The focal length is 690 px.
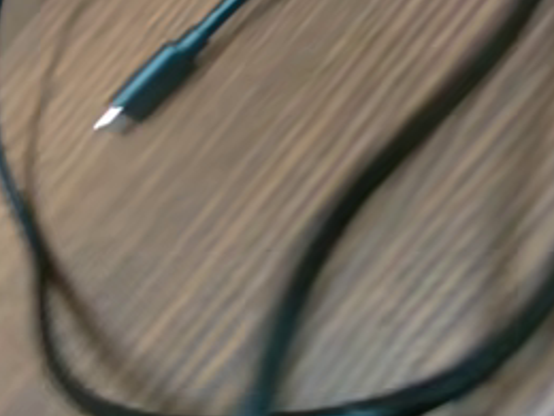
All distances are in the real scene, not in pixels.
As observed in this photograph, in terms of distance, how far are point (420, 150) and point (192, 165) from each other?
0.191ft

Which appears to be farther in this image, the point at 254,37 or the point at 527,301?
the point at 254,37

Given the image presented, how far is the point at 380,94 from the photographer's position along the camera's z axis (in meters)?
0.15

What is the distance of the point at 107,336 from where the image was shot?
0.16m

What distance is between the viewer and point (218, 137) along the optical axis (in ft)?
0.56

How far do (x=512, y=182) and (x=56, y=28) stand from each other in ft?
0.55

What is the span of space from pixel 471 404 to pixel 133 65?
137mm

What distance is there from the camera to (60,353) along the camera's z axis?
0.539ft

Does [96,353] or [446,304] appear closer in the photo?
[446,304]

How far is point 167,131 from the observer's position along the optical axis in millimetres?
181

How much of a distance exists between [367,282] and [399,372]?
19mm

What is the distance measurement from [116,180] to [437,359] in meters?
0.10

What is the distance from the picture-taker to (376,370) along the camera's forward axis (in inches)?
4.88

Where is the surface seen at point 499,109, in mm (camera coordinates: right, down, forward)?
(43, -19, 136)

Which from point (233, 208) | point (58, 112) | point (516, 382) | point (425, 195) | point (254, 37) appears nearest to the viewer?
point (516, 382)

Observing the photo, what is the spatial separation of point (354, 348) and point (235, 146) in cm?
6.1

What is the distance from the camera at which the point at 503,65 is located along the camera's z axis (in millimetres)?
140

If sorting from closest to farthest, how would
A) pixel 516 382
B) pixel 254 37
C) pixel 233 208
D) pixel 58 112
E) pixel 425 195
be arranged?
pixel 516 382 < pixel 425 195 < pixel 233 208 < pixel 254 37 < pixel 58 112

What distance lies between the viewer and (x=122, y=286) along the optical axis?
0.538 ft

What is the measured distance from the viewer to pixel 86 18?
227mm

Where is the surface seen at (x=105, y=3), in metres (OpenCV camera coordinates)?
(-0.056, -0.067, 0.225)

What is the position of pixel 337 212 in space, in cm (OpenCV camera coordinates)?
(1.2, 0.1, 14.3)

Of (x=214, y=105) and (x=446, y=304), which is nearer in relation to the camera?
(x=446, y=304)
